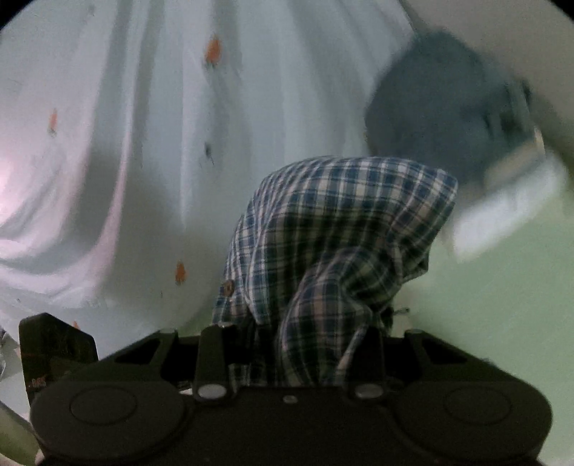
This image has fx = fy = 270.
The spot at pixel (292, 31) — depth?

419 mm

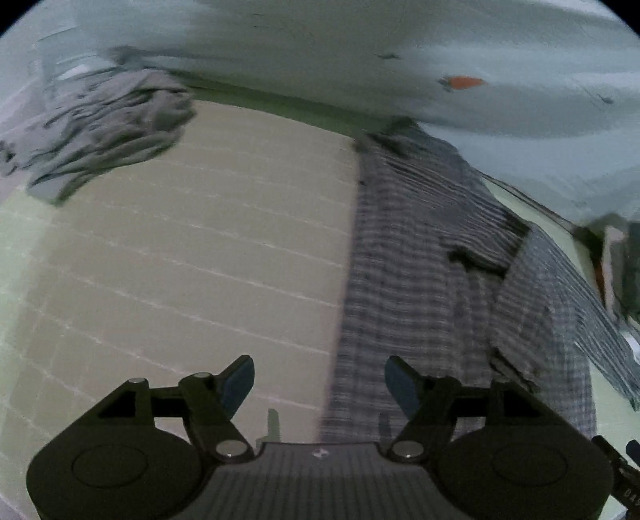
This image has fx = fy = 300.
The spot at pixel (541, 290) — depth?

298 mm

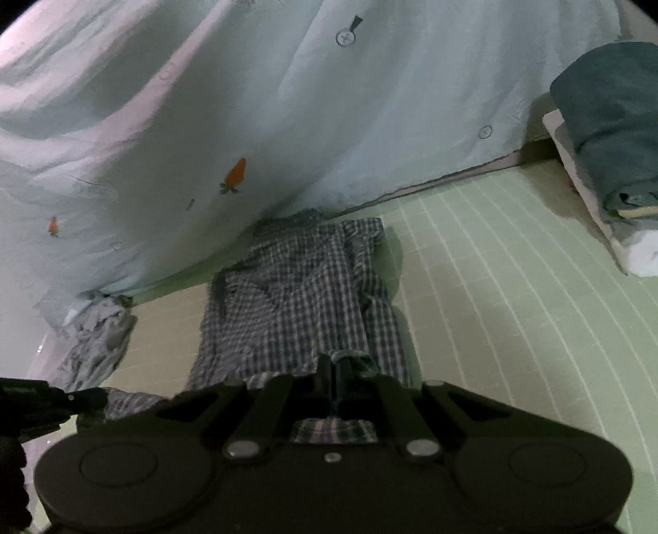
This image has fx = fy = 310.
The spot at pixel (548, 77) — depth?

341 mm

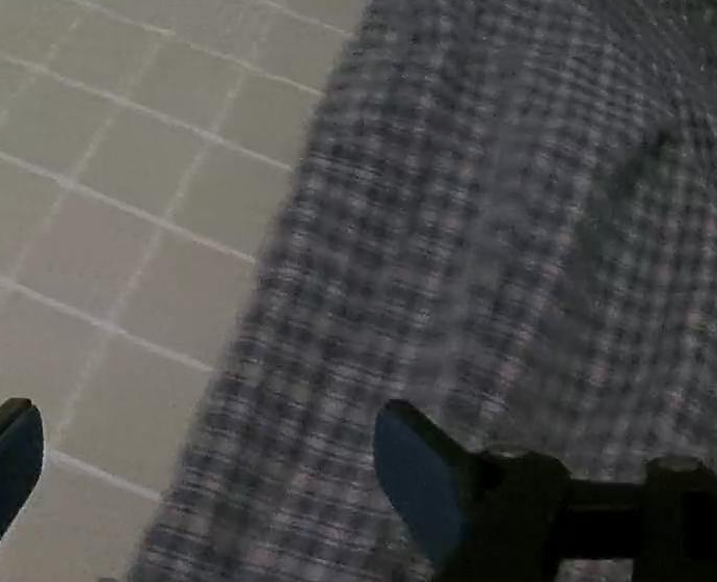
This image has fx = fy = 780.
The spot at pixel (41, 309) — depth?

228 mm

